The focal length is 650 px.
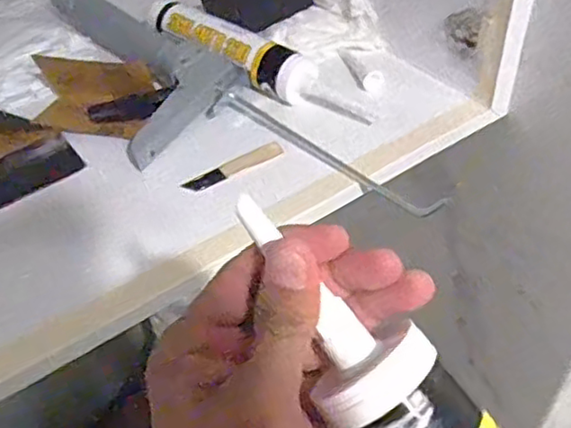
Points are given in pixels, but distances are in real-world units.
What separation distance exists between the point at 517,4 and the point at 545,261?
0.973 ft

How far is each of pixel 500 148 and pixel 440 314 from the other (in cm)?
34.2

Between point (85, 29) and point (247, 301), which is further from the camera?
point (85, 29)

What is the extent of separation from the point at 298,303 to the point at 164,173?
15.36 inches

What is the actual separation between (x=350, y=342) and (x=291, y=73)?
45.5 centimetres

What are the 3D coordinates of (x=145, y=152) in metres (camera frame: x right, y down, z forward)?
(-0.133, -0.058, 0.615)

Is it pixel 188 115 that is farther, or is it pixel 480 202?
pixel 480 202

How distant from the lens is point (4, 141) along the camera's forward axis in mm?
647

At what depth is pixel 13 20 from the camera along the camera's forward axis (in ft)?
2.575

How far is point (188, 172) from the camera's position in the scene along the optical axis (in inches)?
23.67

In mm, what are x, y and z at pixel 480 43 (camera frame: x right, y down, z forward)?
(181, -158, 614)

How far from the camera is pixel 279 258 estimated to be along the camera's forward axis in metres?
0.235

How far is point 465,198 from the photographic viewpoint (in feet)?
2.626

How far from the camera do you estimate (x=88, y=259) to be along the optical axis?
53.6 cm

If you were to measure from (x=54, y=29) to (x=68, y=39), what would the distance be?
0.091 feet

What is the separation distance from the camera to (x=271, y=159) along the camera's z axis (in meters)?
0.615

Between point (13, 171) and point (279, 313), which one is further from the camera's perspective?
point (13, 171)

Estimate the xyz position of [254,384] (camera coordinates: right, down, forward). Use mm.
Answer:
(-11, 59, 227)

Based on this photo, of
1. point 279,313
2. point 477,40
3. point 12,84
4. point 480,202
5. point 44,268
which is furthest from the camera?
point 480,202

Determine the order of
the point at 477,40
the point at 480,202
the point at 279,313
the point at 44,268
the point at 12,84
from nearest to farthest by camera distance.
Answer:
the point at 279,313 < the point at 44,268 < the point at 477,40 < the point at 12,84 < the point at 480,202

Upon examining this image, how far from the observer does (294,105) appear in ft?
2.124

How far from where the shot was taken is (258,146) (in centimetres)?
61.8

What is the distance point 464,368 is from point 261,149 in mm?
556
